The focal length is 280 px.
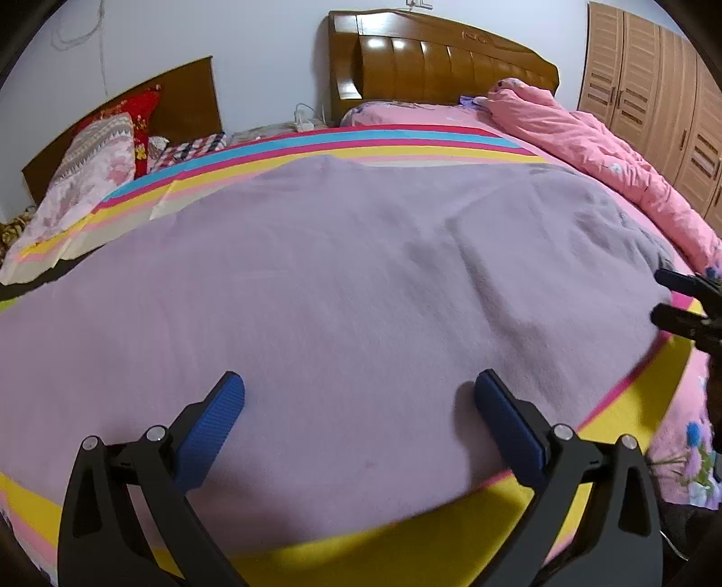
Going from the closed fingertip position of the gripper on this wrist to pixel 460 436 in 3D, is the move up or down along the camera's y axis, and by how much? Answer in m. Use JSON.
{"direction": "down", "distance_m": 0.021}

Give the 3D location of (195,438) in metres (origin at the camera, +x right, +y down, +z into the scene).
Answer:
(-0.050, 0.043, 0.067)

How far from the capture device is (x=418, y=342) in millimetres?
124

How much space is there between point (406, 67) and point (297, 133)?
1.216 meters

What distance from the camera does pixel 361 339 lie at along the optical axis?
0.125m

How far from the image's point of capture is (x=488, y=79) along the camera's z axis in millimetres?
1191

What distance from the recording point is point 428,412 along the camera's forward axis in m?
0.104

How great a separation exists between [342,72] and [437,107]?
52.1 centimetres

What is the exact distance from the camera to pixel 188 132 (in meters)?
1.061

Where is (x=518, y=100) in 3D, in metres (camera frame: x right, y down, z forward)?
(0.686, -0.847, 0.824)

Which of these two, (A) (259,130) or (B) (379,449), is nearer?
(B) (379,449)

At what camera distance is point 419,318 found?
0.132m

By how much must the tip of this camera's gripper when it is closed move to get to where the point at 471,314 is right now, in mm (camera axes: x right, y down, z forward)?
(57, -27, 1)

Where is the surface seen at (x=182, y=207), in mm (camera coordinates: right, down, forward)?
(-175, -90, 226)

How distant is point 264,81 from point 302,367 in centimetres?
155.5

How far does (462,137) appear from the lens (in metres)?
0.400

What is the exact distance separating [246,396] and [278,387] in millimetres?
15

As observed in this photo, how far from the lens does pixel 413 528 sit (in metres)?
0.075

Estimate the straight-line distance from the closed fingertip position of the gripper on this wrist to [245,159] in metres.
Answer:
0.316

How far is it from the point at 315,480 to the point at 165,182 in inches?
15.24

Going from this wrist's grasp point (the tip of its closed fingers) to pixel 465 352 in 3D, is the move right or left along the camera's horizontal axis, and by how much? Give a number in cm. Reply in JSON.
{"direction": "right", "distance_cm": 4.9}

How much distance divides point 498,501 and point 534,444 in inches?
1.63

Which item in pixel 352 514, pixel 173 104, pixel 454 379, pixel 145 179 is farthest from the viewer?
pixel 173 104

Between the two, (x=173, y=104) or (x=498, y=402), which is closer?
(x=498, y=402)

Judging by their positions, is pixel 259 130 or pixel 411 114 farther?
pixel 259 130

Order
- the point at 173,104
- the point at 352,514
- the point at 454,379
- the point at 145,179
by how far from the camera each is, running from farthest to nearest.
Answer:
1. the point at 173,104
2. the point at 145,179
3. the point at 454,379
4. the point at 352,514

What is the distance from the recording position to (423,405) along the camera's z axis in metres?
0.106
